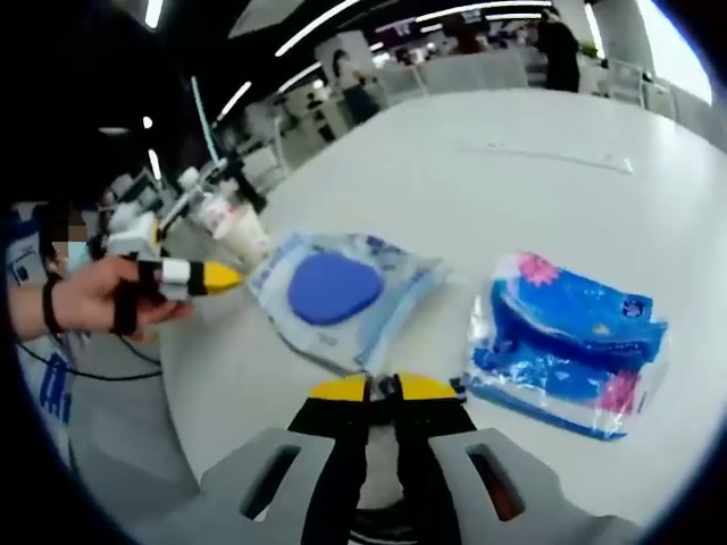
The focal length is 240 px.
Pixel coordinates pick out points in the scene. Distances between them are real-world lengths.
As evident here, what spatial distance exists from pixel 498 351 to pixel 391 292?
9.2 cm

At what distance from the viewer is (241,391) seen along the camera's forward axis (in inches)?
7.21

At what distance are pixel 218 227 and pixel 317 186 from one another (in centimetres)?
22.1

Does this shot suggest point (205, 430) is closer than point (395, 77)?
Yes

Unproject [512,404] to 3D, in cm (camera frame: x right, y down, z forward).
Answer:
(8.0, 7.9, 10.6)

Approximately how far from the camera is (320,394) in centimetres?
8.2

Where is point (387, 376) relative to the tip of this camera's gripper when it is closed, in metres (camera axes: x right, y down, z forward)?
(-0.002, 0.017, 0.021)

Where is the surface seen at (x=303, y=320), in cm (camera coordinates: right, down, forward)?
(-6.3, 4.8, 20.8)

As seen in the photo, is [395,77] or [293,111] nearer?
[395,77]

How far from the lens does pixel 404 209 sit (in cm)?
27.8

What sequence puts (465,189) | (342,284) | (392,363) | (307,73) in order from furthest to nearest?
1. (307,73)
2. (465,189)
3. (342,284)
4. (392,363)

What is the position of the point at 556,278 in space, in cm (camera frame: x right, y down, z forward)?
(13.5, 0.9, 14.2)

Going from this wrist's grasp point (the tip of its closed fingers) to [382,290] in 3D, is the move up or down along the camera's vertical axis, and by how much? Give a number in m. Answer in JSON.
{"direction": "up", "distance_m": 0.037}

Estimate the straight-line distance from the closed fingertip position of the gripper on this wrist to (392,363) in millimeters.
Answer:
33

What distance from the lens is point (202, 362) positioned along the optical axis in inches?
9.09

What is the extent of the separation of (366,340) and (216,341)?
22.0 cm

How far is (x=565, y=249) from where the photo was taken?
0.513ft

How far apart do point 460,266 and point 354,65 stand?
11.697ft

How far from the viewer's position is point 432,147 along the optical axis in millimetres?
384

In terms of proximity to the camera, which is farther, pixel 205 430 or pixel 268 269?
pixel 268 269

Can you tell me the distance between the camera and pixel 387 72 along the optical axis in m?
2.085

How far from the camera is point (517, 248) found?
179mm

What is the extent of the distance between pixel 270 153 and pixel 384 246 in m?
1.891

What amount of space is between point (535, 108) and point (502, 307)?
58.0 cm

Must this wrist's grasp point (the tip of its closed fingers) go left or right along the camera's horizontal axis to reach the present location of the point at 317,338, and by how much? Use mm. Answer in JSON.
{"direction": "left", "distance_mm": 57}

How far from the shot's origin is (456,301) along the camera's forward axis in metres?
0.172

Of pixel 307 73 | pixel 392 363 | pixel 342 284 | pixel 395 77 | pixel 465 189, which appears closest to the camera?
pixel 392 363
